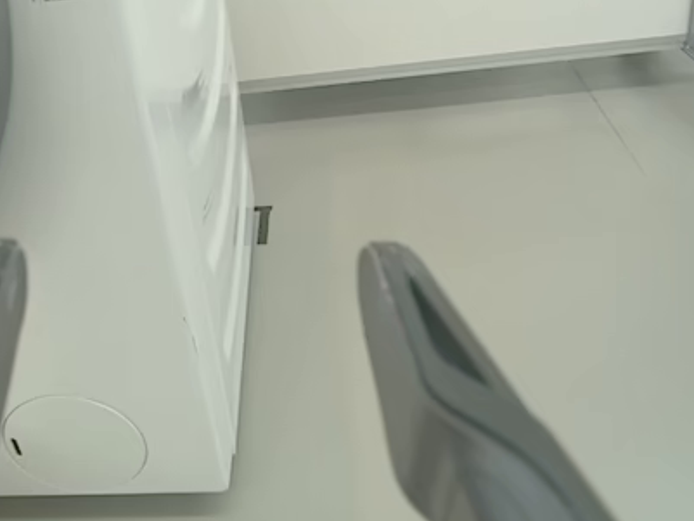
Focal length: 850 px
[INFO] camera depth of the spot at 274,341 (millimetres): 867
[INFO] camera proximity the spot at 658,379 vs the spot at 435,37: spot at 658,379
[INFO] the spot at 577,40 vs the spot at 187,506 depth delta (millimetres): 512
[INFO] sensor-to-spot at 549,255 distance (millimetres): 969
[INFO] the spot at 674,111 z distance from camera (millimetres): 1218
